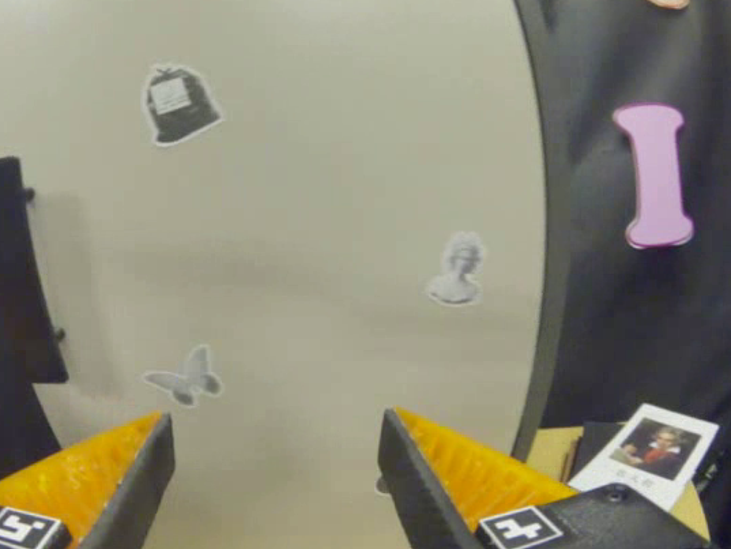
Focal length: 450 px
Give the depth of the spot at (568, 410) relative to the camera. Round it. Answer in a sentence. The depth of the spot at (568, 410) is 80 centimetres.
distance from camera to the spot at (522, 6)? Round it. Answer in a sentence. From the viewpoint of this photo, the spot at (522, 6) is 25 centimetres away.
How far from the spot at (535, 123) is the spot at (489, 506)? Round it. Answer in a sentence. The spot at (535, 123) lies at a distance from the spot at (489, 506) of about 27 centimetres.
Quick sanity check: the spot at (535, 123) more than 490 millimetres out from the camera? no
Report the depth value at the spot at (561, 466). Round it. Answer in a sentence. From the viewpoint of this photo, the spot at (561, 466) is 61 centimetres away.
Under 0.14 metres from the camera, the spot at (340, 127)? no
